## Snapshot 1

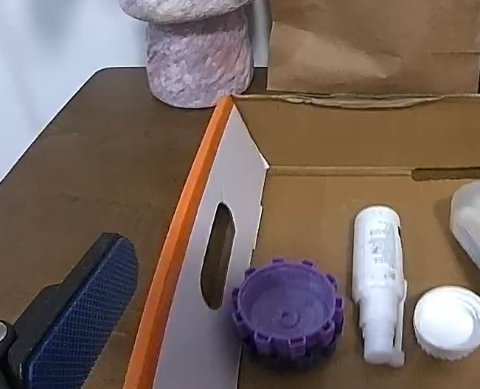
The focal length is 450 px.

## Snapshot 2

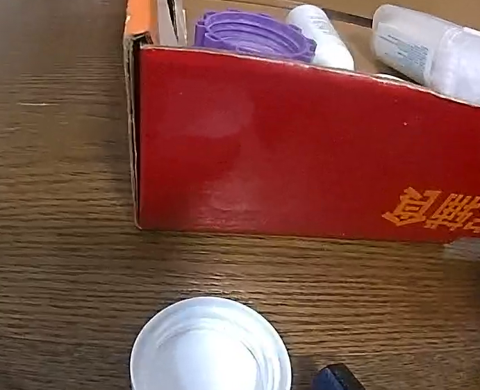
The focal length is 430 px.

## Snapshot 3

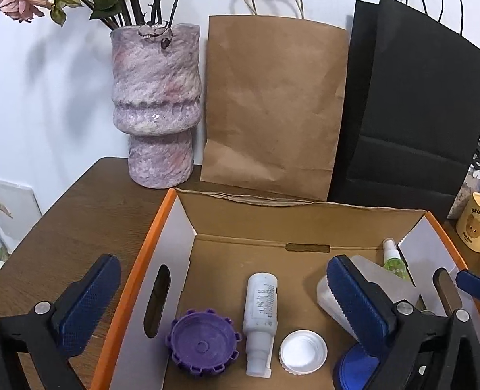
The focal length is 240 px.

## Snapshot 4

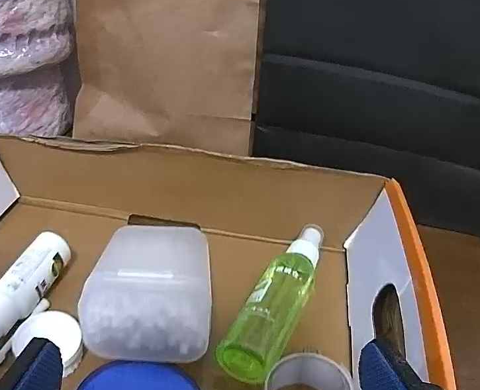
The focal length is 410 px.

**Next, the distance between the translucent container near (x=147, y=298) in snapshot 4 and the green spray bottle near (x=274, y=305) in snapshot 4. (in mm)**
70 millimetres

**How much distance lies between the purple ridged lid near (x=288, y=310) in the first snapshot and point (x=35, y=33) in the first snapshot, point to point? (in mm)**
512 millimetres

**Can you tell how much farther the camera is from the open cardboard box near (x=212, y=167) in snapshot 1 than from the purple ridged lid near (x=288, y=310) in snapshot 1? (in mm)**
41 millimetres

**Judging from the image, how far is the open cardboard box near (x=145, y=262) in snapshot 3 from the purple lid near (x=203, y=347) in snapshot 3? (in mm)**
77 millimetres

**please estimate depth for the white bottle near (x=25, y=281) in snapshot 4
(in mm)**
217 millimetres

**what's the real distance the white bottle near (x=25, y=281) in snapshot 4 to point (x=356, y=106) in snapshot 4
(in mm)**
276 millimetres

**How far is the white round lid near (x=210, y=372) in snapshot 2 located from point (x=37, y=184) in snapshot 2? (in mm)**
96 millimetres

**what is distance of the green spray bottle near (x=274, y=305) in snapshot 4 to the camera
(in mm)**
215 millimetres

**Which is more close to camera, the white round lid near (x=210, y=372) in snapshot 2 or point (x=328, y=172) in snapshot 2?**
the white round lid near (x=210, y=372) in snapshot 2

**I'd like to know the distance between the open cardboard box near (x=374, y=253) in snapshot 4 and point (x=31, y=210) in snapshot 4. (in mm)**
275 millimetres

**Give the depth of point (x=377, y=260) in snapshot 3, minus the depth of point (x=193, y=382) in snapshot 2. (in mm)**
177 millimetres

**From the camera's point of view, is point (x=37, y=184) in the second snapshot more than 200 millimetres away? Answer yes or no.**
no

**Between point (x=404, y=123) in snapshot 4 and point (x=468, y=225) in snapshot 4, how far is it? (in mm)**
120 millimetres

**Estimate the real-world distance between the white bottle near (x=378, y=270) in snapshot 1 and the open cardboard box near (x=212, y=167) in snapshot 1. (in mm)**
106 millimetres

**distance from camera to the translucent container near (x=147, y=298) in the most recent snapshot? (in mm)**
186 millimetres

